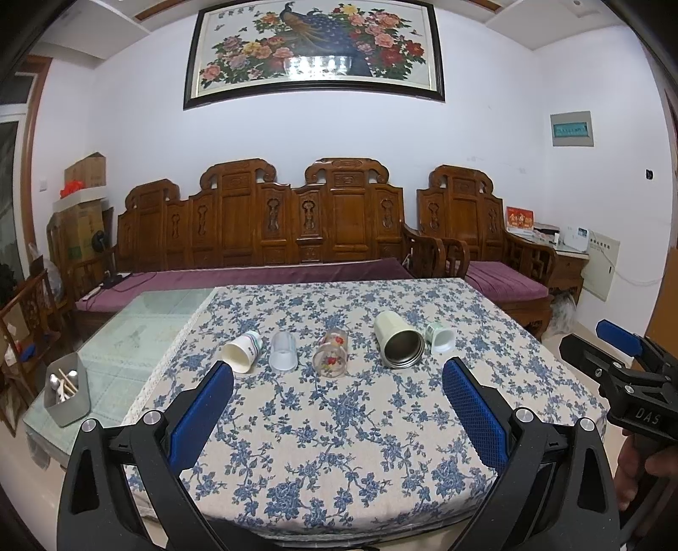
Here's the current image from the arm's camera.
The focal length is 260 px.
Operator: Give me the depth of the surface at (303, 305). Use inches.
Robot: 31.2in.
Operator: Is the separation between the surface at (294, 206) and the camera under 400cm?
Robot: Yep.
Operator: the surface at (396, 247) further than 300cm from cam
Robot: Nope.
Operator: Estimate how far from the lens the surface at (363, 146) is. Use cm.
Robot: 148.4cm.
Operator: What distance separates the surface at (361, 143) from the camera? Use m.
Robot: 1.476m.
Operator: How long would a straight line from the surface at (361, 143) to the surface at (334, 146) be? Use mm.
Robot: 176mm.
